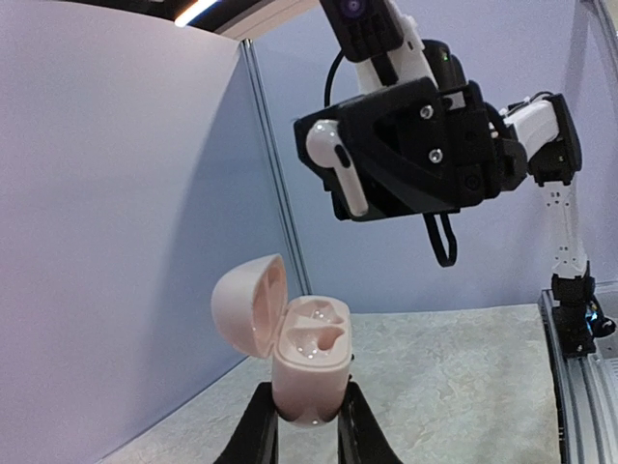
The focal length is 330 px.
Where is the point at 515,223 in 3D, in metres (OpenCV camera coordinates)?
(0.522, -0.008, 0.709)

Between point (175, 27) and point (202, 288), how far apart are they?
709 millimetres

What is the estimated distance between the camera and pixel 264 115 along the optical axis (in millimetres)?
1024

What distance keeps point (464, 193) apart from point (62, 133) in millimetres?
672

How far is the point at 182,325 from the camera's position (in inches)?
27.00

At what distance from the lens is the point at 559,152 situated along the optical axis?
0.37m

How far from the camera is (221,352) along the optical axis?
0.77m

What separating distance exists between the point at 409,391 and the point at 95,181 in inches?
28.31

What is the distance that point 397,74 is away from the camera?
0.566 ft

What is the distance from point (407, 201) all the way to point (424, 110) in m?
0.04

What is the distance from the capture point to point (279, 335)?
0.278ft

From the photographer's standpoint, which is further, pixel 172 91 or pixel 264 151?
pixel 264 151

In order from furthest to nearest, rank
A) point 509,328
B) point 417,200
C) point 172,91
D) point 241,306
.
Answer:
point 172,91, point 509,328, point 417,200, point 241,306

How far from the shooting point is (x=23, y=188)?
0.43 m

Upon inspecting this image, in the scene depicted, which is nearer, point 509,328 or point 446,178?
point 446,178

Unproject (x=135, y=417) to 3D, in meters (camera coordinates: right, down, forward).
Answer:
(-0.353, 0.393, 0.539)

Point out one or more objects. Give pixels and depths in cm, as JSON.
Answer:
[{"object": "pink charging case", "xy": [311, 361], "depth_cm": 7.4}, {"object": "lid", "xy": [246, 304], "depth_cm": 7.9}, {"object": "white earbud", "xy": [330, 156], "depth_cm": 11.2}]

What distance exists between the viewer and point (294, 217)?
1065mm
